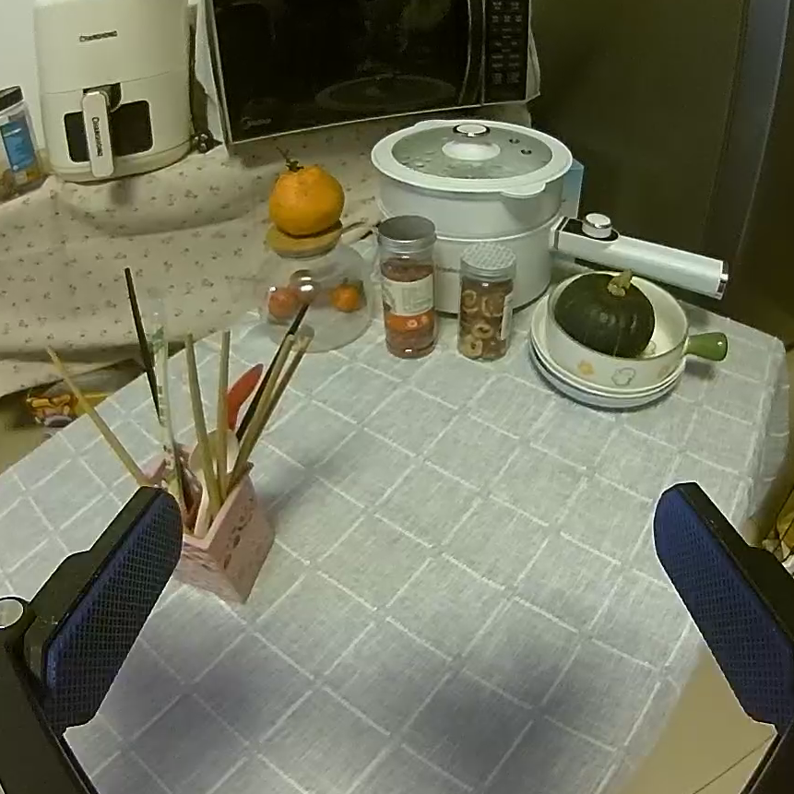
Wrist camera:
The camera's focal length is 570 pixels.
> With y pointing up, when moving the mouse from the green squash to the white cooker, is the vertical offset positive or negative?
positive
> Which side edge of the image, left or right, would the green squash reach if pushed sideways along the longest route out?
left
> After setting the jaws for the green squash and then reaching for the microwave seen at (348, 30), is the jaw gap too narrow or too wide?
too narrow
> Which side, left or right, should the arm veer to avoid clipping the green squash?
left
